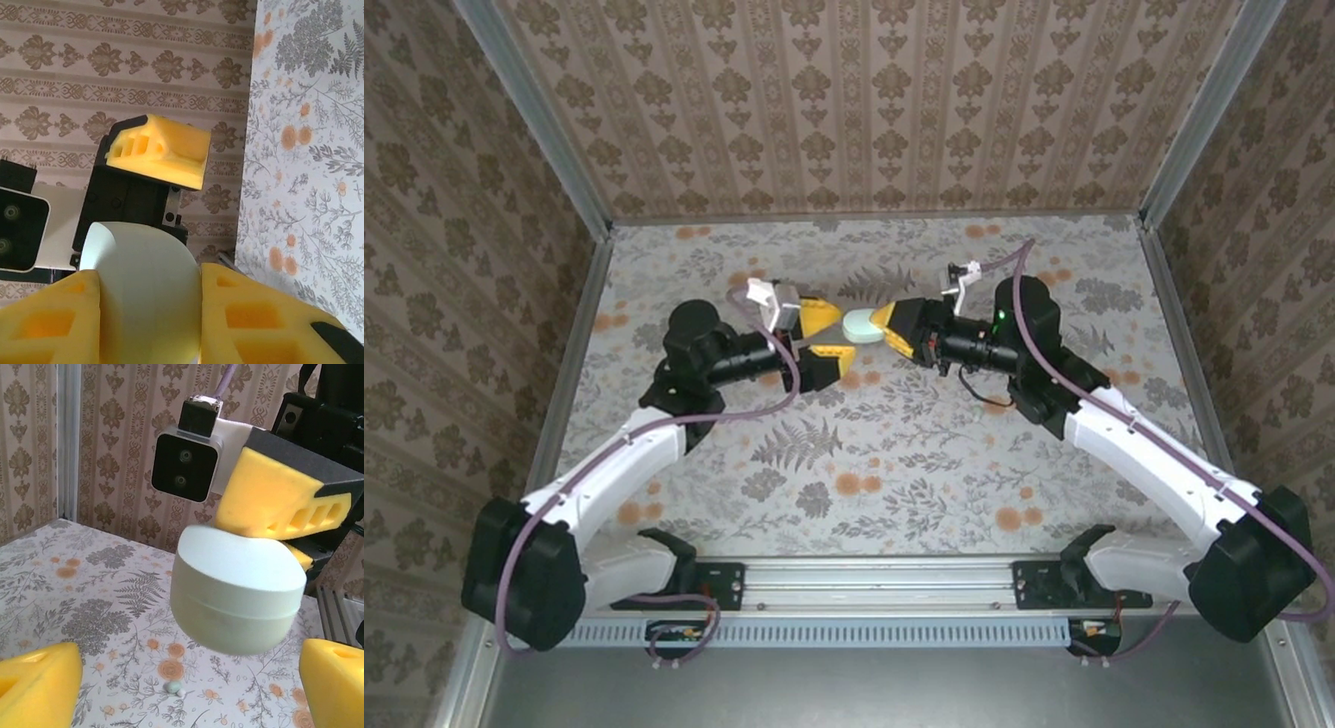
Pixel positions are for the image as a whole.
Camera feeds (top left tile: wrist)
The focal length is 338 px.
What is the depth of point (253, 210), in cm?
64.1
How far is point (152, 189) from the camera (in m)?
0.216
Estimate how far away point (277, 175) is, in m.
0.572
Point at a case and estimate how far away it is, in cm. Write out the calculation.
Pixel: (150, 296)
Endpoints: (101, 293), (200, 293)
Span in the image = 200 - 101 = 99 px
True span ≈ 2.4 cm
Depth = focal length * true span / span in the image = 338 * 2.4 / 99 = 8.2 cm
